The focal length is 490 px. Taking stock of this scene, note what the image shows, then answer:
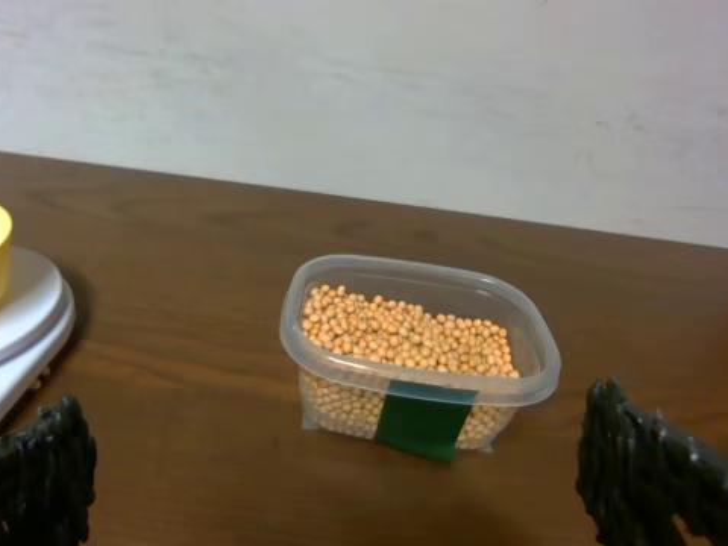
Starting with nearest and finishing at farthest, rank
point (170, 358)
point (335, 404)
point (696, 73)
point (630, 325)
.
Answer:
point (335, 404), point (170, 358), point (630, 325), point (696, 73)

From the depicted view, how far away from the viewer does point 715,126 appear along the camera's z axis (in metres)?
0.585

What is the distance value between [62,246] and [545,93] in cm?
52.5

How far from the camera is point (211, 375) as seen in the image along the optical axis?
0.326m

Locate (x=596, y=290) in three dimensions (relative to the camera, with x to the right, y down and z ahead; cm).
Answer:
(22.9, 1.7, 50.6)

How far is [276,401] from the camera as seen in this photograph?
0.317 meters

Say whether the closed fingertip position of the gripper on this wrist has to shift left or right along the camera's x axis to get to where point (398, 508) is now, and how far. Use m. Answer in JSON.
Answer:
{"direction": "right", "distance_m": 0.026}

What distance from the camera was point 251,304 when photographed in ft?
1.310

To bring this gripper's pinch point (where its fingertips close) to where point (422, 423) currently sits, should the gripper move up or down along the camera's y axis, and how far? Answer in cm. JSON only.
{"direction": "down", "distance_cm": 4.9}

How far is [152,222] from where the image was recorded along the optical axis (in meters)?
0.491

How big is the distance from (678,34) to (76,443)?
65.1 cm

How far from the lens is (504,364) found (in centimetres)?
30.8

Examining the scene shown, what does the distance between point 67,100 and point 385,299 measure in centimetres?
47.0

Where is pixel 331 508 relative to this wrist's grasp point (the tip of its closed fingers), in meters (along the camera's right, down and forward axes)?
(-0.010, 0.091, 0.165)

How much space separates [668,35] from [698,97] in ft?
0.269

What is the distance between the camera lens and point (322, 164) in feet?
1.954

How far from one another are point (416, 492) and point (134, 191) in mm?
450

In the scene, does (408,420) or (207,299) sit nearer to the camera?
(408,420)

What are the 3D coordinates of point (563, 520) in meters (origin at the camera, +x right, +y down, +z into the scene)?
(0.109, 0.136, 0.278)

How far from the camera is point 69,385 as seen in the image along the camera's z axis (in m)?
0.297

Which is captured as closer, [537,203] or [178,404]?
[178,404]

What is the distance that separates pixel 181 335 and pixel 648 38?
1.815 feet

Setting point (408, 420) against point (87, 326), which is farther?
point (87, 326)

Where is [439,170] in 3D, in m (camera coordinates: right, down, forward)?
(0.089, -0.124, 0.603)

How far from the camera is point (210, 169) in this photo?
0.594m

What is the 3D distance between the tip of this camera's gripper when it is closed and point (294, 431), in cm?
21.7

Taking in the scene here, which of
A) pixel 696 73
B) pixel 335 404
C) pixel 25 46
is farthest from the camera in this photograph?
pixel 696 73
